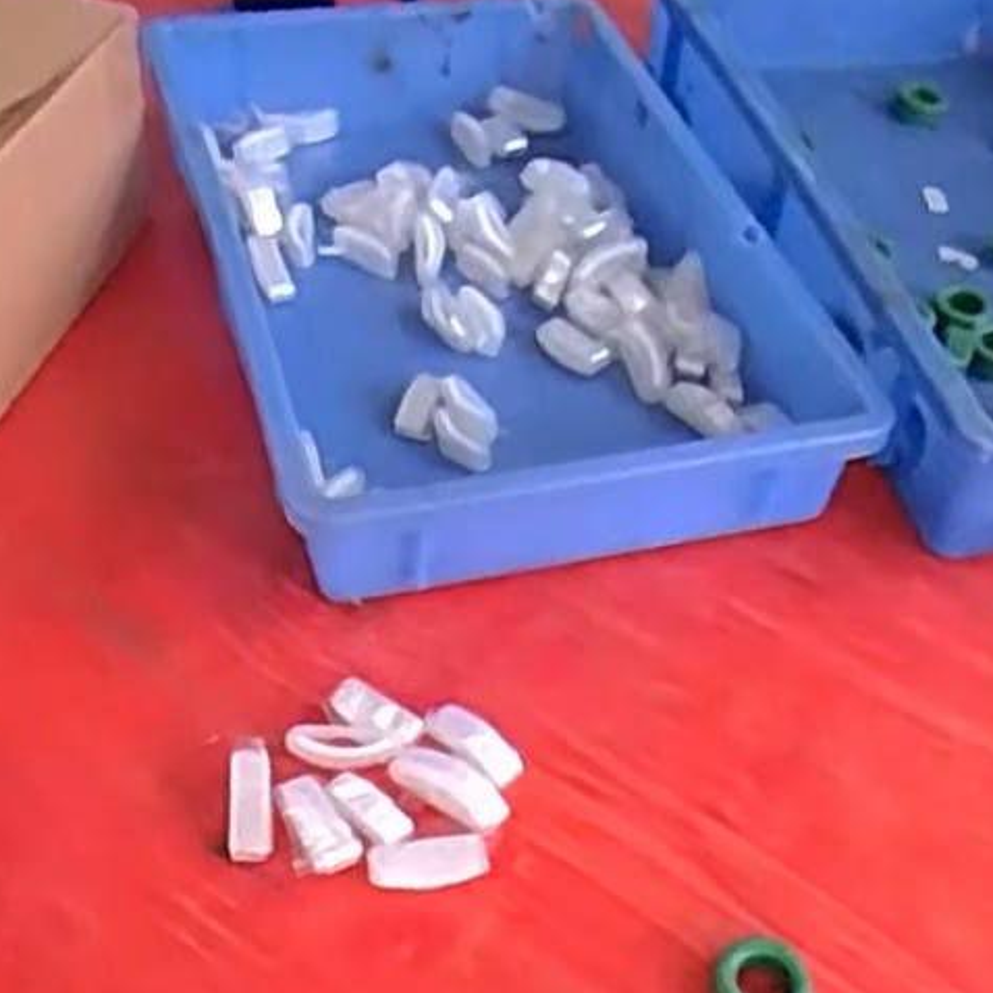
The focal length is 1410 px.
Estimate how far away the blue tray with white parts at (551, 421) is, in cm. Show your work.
Endpoints: (277, 495), (879, 387)
Physical size: about 28.6 cm
Size in pixels = sqrt((879 - 277)^2 + (495 - 387)^2) = 612 px
Distance = focal length * physical size / size in pixels = 1410 * 28.6 / 612 = 65.9 cm
